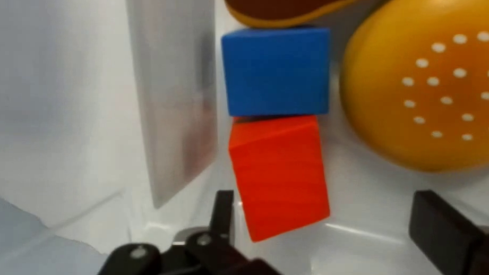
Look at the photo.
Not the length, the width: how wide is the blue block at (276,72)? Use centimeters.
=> 3.7
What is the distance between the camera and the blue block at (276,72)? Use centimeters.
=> 13.7
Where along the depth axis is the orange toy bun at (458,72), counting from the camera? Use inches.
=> 4.7
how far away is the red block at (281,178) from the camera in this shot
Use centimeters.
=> 13.9
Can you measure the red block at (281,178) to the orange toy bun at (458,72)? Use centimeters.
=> 6.5
